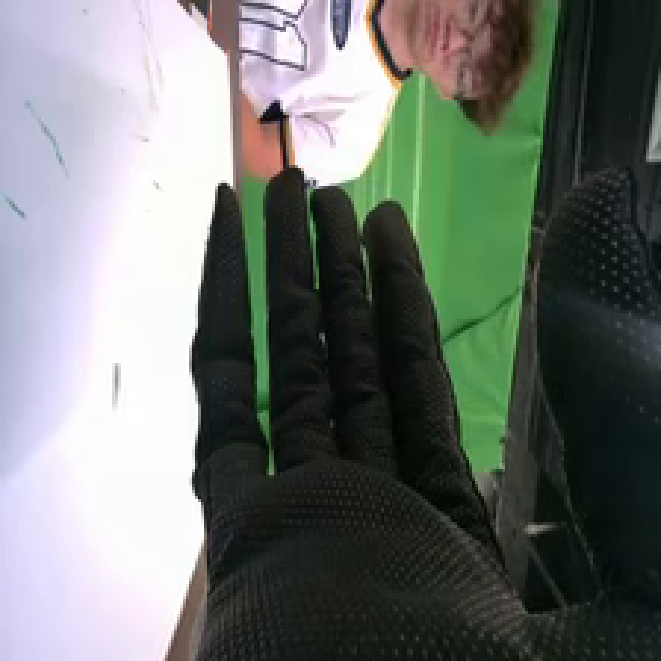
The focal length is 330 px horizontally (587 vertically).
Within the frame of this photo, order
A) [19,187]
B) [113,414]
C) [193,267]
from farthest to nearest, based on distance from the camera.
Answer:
[193,267] → [113,414] → [19,187]

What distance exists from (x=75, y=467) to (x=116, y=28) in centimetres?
15.1

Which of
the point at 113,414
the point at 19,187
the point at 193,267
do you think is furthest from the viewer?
the point at 193,267

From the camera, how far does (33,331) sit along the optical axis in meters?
0.151

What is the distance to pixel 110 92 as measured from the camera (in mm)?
202

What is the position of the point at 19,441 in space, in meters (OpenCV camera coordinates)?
(-0.137, 0.028, 0.145)

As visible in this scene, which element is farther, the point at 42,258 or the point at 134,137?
the point at 134,137

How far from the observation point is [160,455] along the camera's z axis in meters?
0.259

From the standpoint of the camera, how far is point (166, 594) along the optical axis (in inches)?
10.59

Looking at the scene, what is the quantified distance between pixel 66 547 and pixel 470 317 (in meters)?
1.414

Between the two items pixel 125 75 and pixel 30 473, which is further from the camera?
pixel 125 75

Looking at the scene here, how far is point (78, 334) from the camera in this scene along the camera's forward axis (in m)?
0.177

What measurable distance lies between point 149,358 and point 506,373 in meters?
1.472

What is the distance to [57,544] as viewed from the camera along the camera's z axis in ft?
0.538

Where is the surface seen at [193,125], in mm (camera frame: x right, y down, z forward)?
(-135, -110, 320)

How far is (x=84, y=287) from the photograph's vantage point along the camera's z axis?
0.595 feet

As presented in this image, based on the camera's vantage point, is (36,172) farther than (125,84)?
No

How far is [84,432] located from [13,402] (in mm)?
42

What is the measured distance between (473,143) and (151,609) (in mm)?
1386

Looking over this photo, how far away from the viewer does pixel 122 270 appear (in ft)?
0.698

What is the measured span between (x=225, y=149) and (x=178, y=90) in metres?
0.129

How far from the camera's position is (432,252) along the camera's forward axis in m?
1.364

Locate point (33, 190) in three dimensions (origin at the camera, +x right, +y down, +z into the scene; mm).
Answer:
(-137, -35, 151)
